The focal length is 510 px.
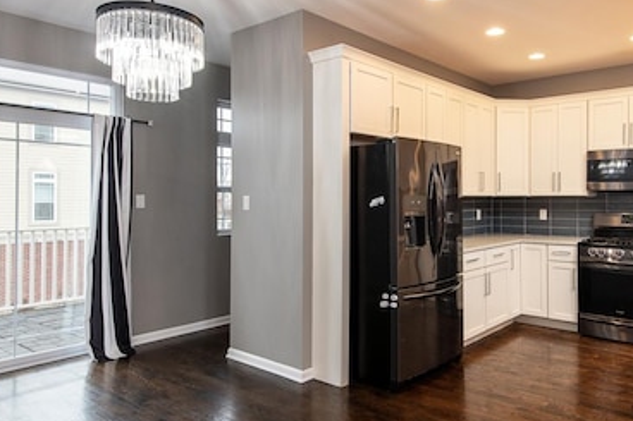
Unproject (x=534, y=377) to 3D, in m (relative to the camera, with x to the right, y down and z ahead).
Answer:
(1.61, 1.23, 3.59)

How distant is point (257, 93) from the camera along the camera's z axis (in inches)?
161

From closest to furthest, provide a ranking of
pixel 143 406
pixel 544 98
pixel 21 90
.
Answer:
pixel 143 406, pixel 21 90, pixel 544 98

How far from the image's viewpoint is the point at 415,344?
357 cm

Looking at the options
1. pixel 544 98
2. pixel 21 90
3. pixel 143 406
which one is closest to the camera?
pixel 143 406

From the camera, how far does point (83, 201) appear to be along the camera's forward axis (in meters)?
4.68

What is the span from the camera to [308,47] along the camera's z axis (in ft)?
12.2

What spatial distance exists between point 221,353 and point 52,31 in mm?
2915

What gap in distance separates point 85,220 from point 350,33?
2774 mm

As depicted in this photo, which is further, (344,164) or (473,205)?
(473,205)

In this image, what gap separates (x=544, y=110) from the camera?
5029 mm

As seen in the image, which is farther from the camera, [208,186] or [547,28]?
[208,186]

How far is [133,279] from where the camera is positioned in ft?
15.8

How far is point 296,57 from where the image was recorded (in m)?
3.74

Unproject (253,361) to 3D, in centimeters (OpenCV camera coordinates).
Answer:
(-46, 118, 413)

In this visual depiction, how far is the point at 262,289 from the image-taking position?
13.4 feet

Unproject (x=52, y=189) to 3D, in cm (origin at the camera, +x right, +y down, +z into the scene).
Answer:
(-212, -18, 450)

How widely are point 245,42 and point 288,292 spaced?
6.69 feet

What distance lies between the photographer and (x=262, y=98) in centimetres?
404

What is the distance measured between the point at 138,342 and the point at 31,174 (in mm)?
1675

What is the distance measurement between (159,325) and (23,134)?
77.5 inches

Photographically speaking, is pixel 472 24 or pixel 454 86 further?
pixel 454 86

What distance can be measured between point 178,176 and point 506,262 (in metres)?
3.29
